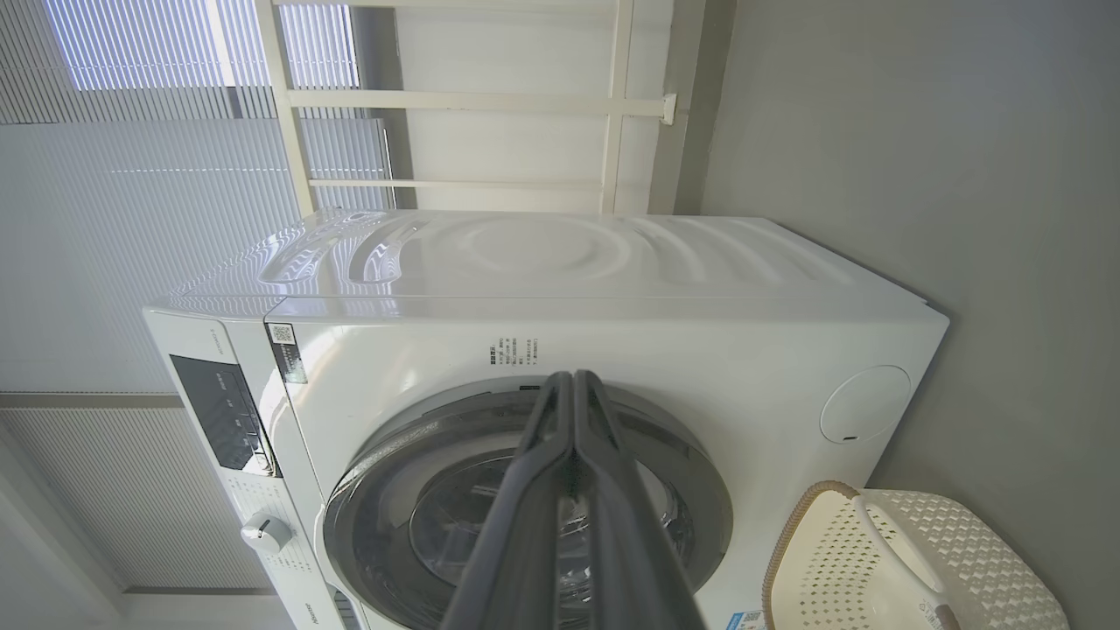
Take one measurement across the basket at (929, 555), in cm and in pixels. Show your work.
Real span ≈ 23.4 cm
Edge pixels: (773, 555), (1017, 555)
Span in pixels = 1017 − 773 = 244 px
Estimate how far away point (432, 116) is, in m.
0.934
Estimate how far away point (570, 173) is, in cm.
100.3
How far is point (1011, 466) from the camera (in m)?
0.355
